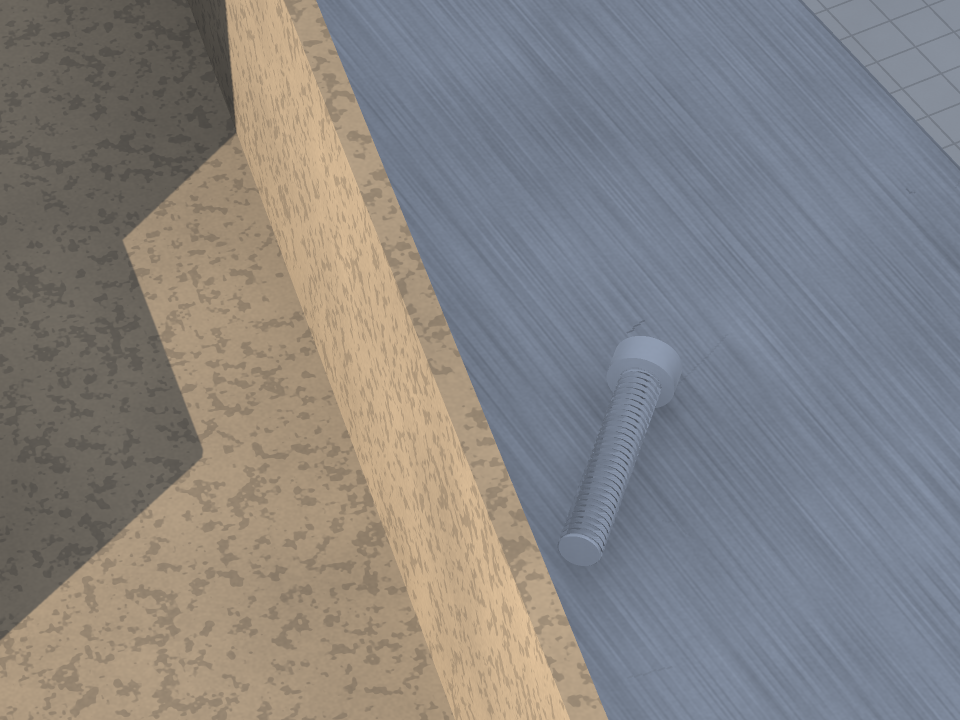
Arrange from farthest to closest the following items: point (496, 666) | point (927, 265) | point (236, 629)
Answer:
point (927, 265) → point (236, 629) → point (496, 666)

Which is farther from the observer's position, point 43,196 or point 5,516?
point 43,196

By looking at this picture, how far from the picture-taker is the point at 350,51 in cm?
79.0

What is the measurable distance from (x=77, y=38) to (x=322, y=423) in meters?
0.12

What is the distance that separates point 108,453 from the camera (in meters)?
0.71

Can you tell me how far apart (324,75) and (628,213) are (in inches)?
4.03

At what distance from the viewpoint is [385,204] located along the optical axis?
65.1 centimetres

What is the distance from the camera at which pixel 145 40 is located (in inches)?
31.05

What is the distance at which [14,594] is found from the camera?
0.69m

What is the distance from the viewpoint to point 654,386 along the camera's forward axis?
715mm

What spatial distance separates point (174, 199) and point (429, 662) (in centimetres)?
12.3

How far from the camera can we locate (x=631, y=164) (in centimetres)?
76.7

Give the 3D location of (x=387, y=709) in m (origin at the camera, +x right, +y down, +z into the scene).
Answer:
(-0.015, 0.057, 0.671)

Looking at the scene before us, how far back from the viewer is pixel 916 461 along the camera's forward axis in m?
0.71

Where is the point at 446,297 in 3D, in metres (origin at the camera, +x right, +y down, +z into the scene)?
(-0.006, -0.011, 0.743)

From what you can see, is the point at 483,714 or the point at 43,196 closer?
the point at 483,714

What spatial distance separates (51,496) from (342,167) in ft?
0.28
